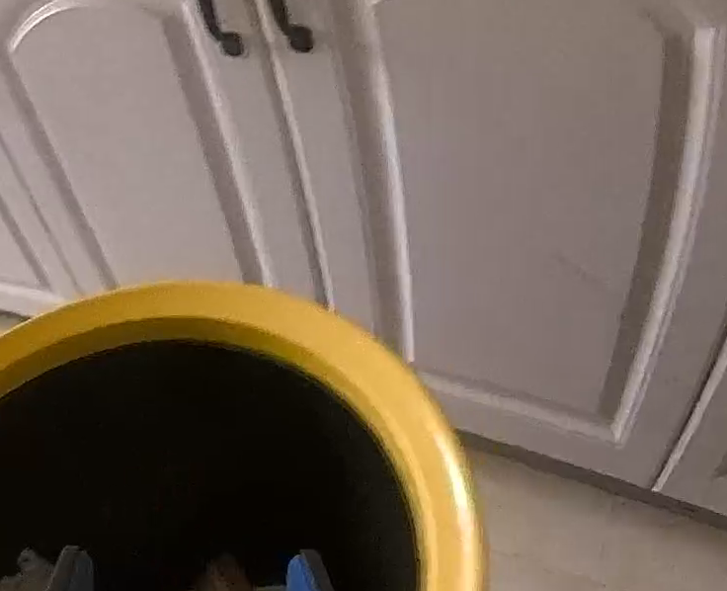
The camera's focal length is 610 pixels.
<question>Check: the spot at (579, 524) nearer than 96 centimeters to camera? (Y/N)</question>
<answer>Y.</answer>
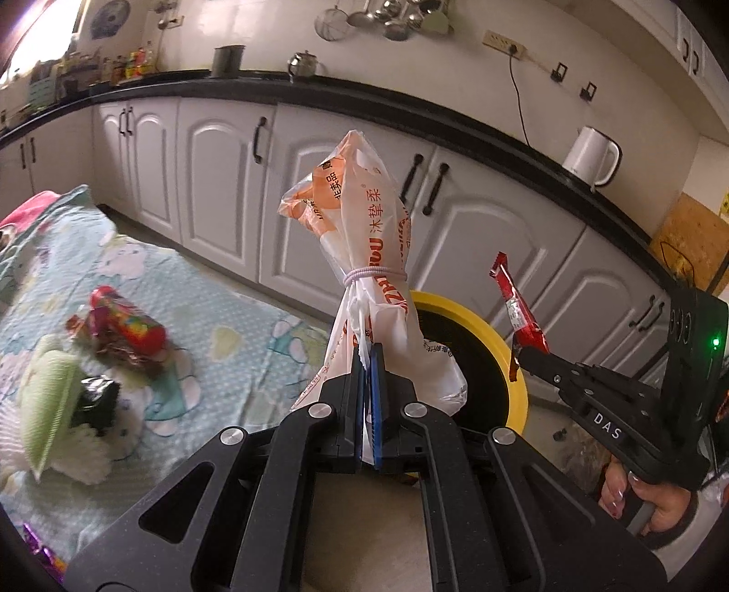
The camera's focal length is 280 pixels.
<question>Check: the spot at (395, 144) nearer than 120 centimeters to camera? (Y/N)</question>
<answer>Y.</answer>
